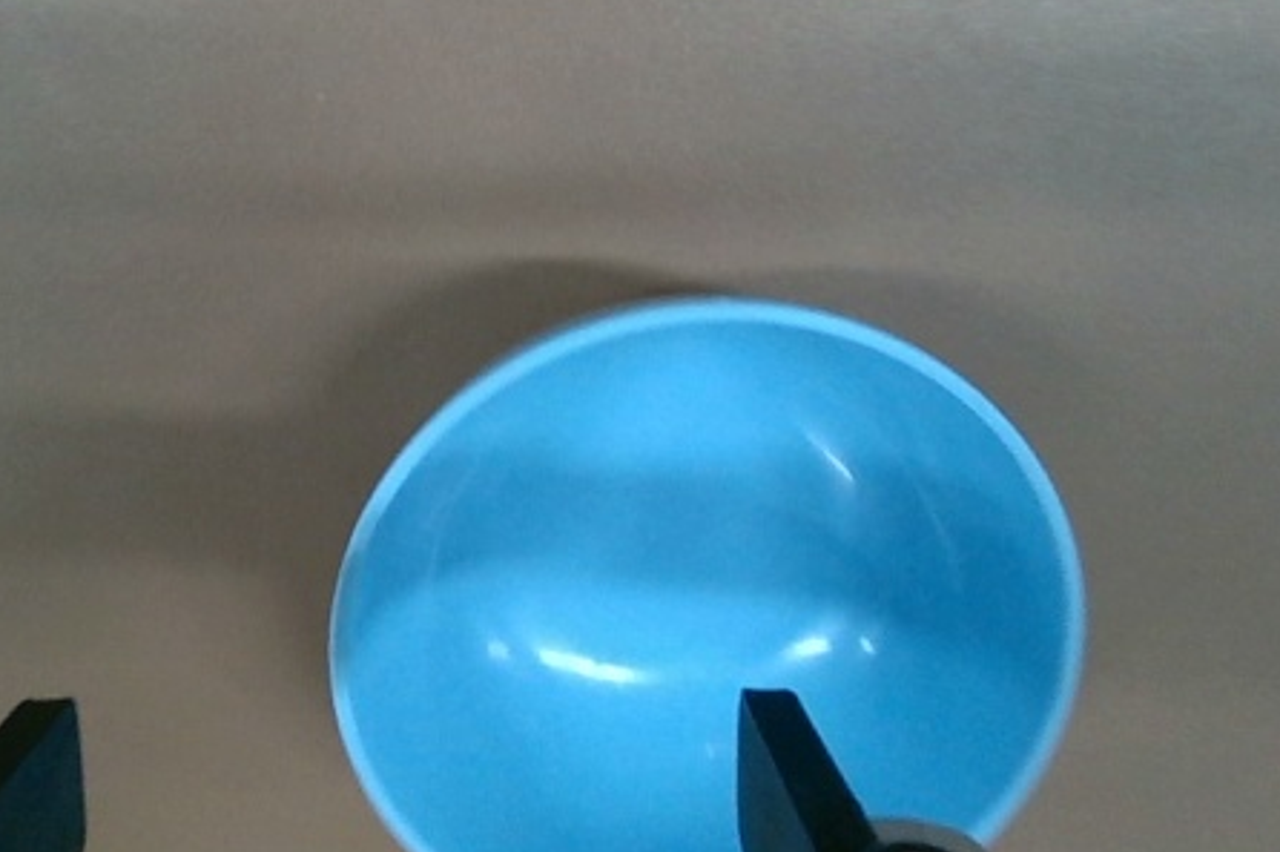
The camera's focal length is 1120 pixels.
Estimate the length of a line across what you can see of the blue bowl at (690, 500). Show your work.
Real span ≈ 13.4 cm
Edges: (359, 778), (1037, 461)
Span in the image = √((1037 - 359)² + (778 - 461)²) = 748 px
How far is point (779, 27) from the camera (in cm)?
22.3
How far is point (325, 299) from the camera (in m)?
0.238
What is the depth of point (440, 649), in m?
0.233
